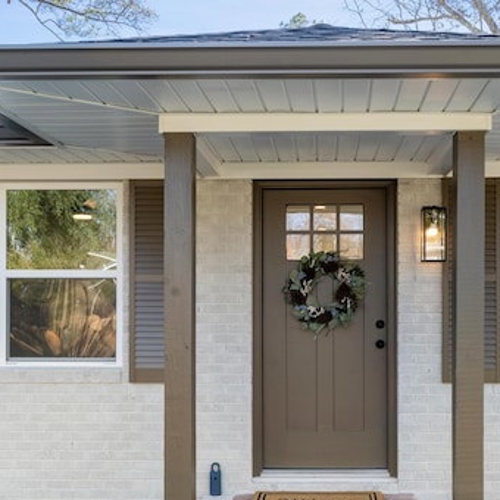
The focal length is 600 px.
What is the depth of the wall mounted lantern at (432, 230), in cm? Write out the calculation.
Opposite edges: (434, 205), (434, 262)
Actual size ≈ 38.0 cm
Apparent size = 262 - 205 = 57 px
Depth = focal length * actual size / apparent size = 600 * 38.0 / 57 = 400.0 cm
